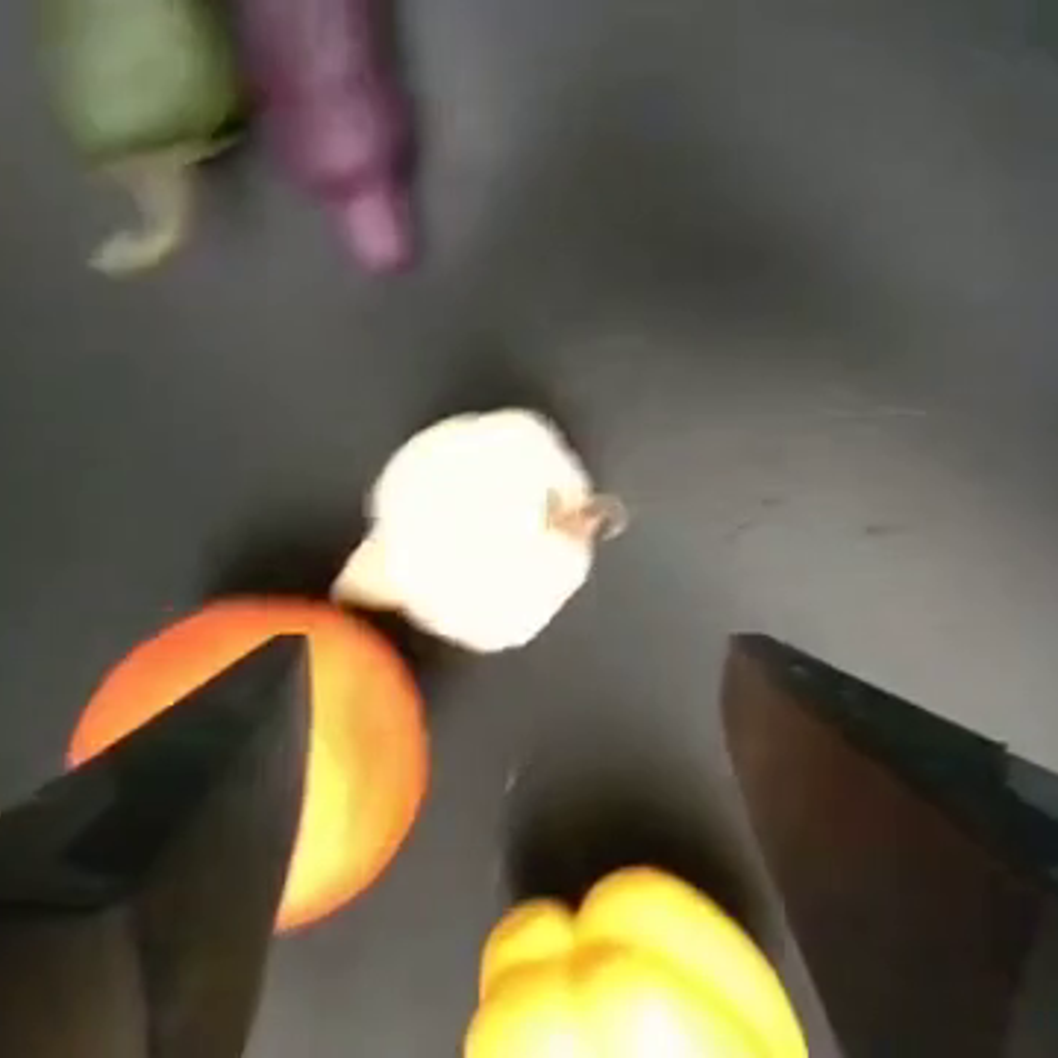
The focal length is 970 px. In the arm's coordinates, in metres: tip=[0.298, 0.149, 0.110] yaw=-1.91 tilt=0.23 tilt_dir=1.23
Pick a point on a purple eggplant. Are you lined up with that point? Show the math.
Purple eggplant: at (333, 113)
Spot straight below the gripper: (615, 433)
Offset right in the picture ~ -0.051 m
Offset up in the picture ~ 0.065 m
Picture right, in the arm's axes = (cos(yaw), sin(yaw)) = (cos(-1.91), sin(-1.91)) = (-0.333, -0.943)
Picture up, in the arm's axes = (-sin(yaw), cos(yaw)) = (0.943, -0.333)
Move = offset right * picture right + offset up * picture up = -0.051 * (-0.333, -0.943) + 0.065 * (0.943, -0.333) = (0.078, 0.026) m
New position = tip + move = (0.298, 0.149) + (0.078, 0.026) = (0.376, 0.175) m
Length of the move = sqrt(0.078**2 + 0.026**2) = 0.082 m
Lined up (within 0.02 m)? 0.082 >= 0.02, so no
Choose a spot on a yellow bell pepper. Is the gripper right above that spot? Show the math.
Yellow bell pepper: at (636, 980)
Spot straight below the gripper: (615, 433)
Offset right in the picture ~ 0.014 m
Offset up in the picture ~ -0.106 m
Picture right, in the arm's axes = (cos(yaw), sin(yaw)) = (cos(-1.91), sin(-1.91)) = (-0.333, -0.943)
Picture up, in the arm's axes = (-sin(yaw), cos(yaw)) = (0.943, -0.333)
Move = offset right * picture right + offset up * picture up = 0.014 * (-0.333, -0.943) + (-0.106) * (0.943, -0.333) = (-0.105, 0.022) m
New position = tip + move = (0.298, 0.149) + (-0.105, 0.022) = (0.193, 0.171) m
Length of the move = sqrt((-0.105)**2 + 0.022**2) = 0.107 m
Lined up (within 0.02 m)? 0.107 >= 0.02, so no
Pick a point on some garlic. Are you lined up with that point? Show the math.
Garlic: at (492, 518)
Spot straight below the gripper: (615, 433)
Offset right in the picture ~ -0.019 m
Offset up in the picture ~ -0.008 m
Picture right, in the arm's axes = (cos(yaw), sin(yaw)) = (cos(-1.91), sin(-1.91)) = (-0.333, -0.943)
Picture up, in the arm's axes = (-sin(yaw), cos(yaw)) = (0.943, -0.333)
Move = offset right * picture right + offset up * picture up = -0.019 * (-0.333, -0.943) + (-0.008) * (0.943, -0.333) = (-0.001, 0.021) m
New position = tip + move = (0.298, 0.149) + (-0.001, 0.021) = (0.297, 0.170) m
Length of the move = sqrt((-0.001)**2 + 0.021**2) = 0.021 m
Lined up (within 0.02 m)? 0.021 >= 0.02, so no
